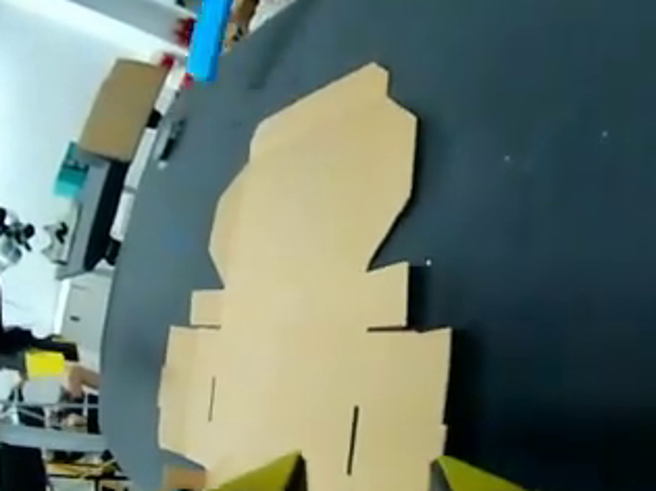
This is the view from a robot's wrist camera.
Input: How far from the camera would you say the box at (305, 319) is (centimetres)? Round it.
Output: That's 32 centimetres.
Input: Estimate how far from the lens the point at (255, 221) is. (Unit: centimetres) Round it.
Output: I'd say 41 centimetres.
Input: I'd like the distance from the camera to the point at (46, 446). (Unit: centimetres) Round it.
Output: I'd say 149 centimetres.
